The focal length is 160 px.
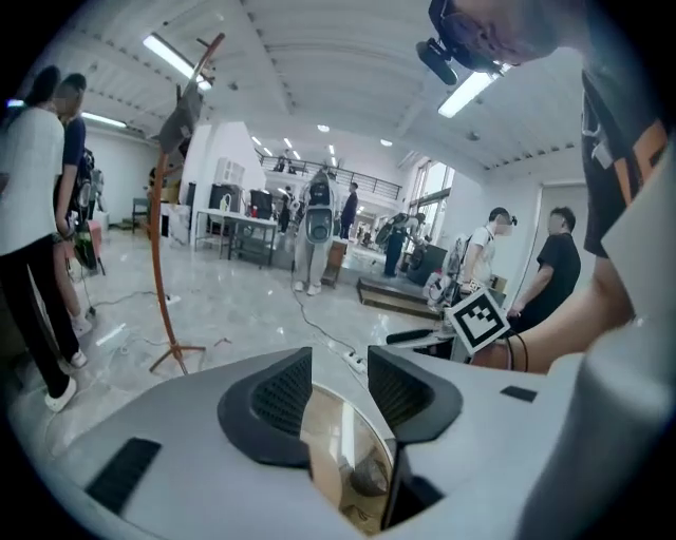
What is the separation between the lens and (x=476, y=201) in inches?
97.44

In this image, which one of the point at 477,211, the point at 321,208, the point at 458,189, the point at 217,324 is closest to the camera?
the point at 217,324

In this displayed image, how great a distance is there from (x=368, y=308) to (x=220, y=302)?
5.888 ft

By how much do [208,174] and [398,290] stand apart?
425.4 cm

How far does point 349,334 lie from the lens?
149.2 centimetres

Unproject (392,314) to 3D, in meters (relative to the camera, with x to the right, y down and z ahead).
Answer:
(0.764, 0.675, 2.116)

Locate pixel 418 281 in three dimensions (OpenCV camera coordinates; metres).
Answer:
(1.715, 0.302, 3.155)

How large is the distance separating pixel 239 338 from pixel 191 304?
26.34 inches

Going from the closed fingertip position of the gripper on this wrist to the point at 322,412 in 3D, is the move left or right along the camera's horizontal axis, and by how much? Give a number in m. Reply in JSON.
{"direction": "left", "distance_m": 0.060}

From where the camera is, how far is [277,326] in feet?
4.41

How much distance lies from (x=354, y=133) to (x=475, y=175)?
2.41m

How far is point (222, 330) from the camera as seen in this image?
3.492 ft

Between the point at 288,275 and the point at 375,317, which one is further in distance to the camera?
the point at 288,275

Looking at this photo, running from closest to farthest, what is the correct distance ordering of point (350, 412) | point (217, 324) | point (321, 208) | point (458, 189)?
point (350, 412), point (217, 324), point (321, 208), point (458, 189)

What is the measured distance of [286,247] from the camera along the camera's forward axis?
294.4 centimetres

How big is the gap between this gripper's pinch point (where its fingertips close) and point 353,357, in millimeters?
1240

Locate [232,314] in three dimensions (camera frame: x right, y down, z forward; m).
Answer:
(-0.973, 0.446, 1.285)

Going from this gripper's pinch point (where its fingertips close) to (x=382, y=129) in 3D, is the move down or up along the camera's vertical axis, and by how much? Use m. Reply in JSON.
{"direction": "up", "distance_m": 2.354}

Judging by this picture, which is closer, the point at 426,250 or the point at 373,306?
the point at 373,306

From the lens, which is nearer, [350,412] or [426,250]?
[350,412]

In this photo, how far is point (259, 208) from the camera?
264.3 centimetres

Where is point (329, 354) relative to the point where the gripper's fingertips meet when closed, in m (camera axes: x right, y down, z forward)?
(-0.079, 0.652, 1.063)

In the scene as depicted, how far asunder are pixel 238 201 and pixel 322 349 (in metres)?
3.35

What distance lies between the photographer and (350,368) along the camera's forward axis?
1.08 meters

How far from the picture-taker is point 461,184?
296.8cm

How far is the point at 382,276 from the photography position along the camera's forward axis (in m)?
3.00

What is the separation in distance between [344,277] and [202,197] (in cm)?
325.2
